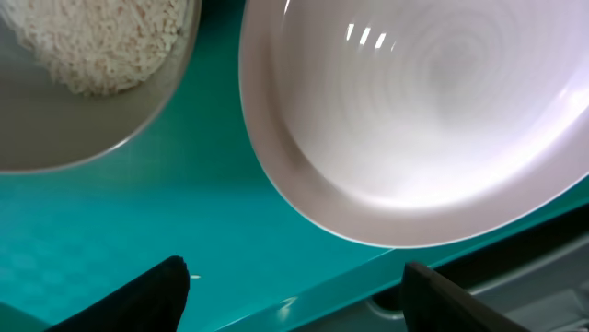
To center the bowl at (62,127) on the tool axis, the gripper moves 8 cm left and 4 cm up.
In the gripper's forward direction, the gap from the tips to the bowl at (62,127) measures 3 cm.
